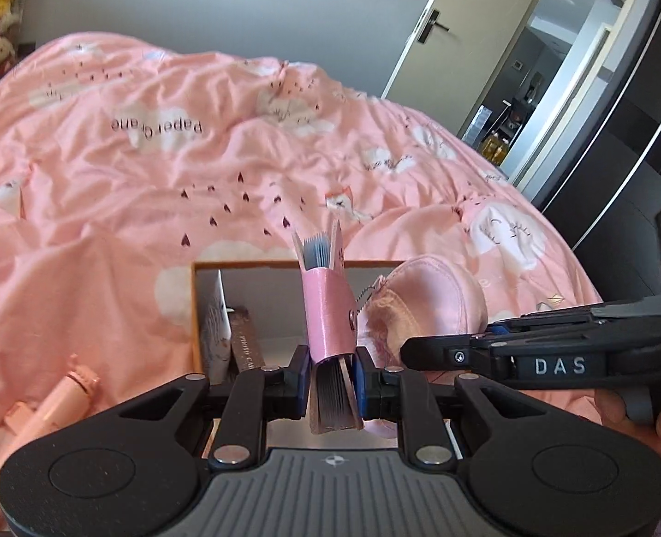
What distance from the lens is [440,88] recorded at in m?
2.088

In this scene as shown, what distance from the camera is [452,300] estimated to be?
18.5 centimetres

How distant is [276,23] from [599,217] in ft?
6.993

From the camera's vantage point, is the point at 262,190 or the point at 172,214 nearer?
the point at 172,214

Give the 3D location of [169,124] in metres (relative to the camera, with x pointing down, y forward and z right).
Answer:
(-0.250, 0.515, -0.279)

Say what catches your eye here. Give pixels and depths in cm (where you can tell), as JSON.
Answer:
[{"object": "peach-coloured tube", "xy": [62, 398], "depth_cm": 19.5}, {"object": "pink satin eye mask", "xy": [425, 306], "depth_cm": 19.8}, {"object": "orange-rimmed box", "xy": [197, 308], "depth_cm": 23.3}, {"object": "pink card holder", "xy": [329, 315], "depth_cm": 14.1}, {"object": "pink duvet", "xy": [148, 186]}]

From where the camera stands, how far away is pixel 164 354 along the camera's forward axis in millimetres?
290

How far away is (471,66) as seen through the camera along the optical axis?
198.7cm

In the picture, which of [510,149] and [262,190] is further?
[510,149]

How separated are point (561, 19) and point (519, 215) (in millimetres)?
5318

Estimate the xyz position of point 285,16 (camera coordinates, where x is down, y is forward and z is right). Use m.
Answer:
(-1.424, 1.557, -0.256)

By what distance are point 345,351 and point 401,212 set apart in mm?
477

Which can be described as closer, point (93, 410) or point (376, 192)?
point (93, 410)

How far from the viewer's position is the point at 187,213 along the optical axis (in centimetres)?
38.5

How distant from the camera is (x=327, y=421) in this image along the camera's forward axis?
0.127 m

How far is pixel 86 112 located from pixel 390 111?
0.984 m

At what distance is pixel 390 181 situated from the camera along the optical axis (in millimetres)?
704

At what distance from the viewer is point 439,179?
0.783 metres
